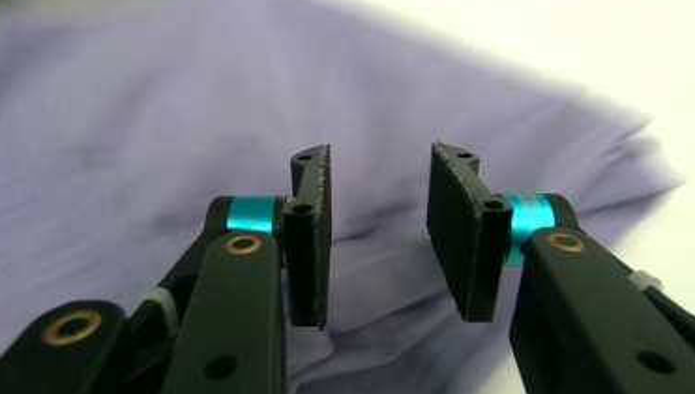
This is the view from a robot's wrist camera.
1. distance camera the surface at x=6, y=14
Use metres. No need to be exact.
Maybe 0.22 m.
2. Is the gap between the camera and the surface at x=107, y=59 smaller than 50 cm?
Yes
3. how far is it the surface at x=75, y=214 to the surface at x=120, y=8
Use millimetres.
Straight line: 125 mm.
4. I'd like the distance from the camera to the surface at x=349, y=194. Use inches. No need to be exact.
The surface at x=349, y=194 sits about 6 in away.
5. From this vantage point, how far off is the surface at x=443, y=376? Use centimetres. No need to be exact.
Roughly 11 cm.
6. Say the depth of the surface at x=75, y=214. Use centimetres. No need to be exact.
I'd estimate 15 cm.
